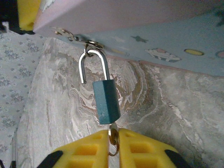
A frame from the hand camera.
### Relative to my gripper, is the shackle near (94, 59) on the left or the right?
Left

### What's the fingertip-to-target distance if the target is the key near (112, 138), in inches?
0.4in

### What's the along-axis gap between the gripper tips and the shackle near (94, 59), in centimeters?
10.8cm

